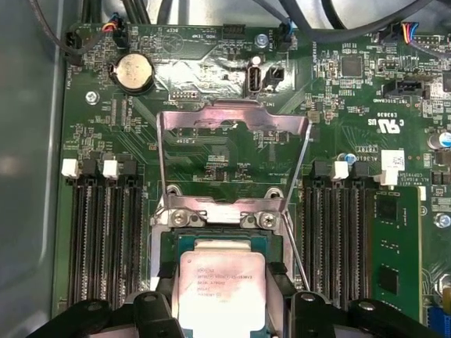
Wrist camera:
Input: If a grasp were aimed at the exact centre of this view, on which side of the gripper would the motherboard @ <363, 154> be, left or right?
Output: Right.
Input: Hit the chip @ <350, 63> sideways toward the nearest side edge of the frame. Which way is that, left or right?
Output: Right.
